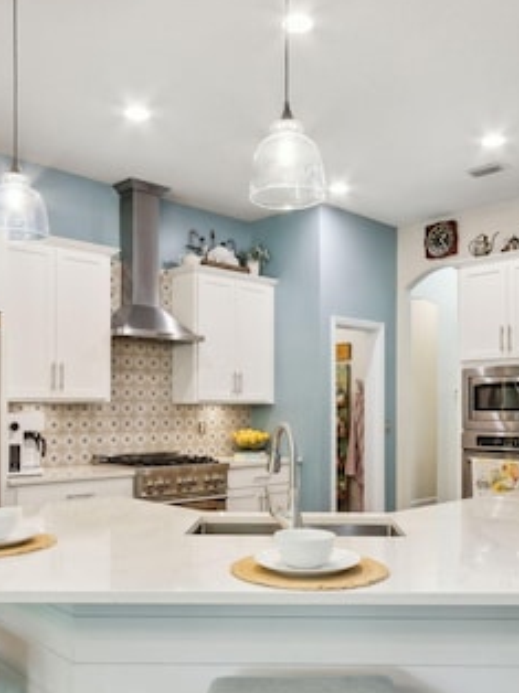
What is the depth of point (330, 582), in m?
1.52
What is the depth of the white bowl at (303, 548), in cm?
152.7
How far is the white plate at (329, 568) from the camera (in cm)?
158.7
